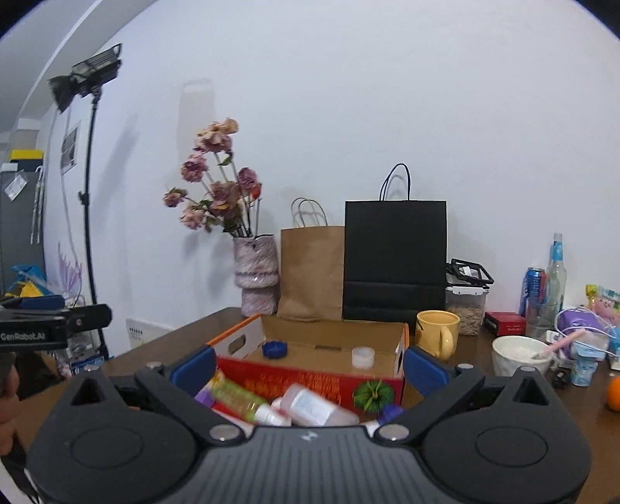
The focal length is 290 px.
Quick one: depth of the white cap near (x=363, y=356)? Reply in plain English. Maybe 52.3 cm.
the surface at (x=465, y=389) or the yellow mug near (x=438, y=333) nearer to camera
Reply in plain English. I'd say the surface at (x=465, y=389).
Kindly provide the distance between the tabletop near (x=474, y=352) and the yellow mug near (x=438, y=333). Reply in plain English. They're about 11.4 cm apart.
